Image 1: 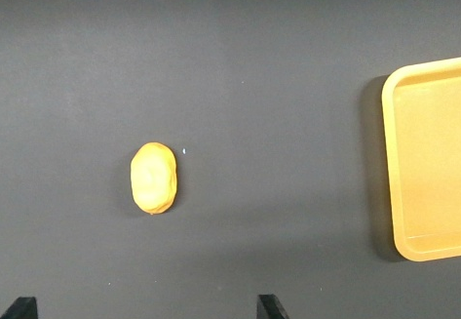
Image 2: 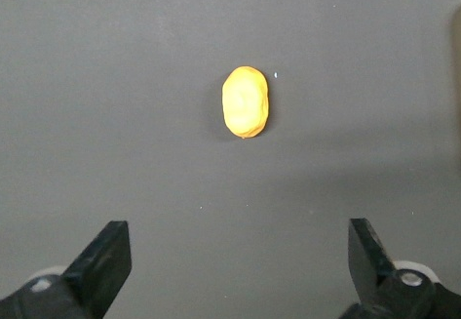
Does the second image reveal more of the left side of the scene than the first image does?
yes
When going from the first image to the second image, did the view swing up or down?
down
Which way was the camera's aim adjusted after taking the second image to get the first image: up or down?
up
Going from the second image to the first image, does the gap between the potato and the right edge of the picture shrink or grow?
grow
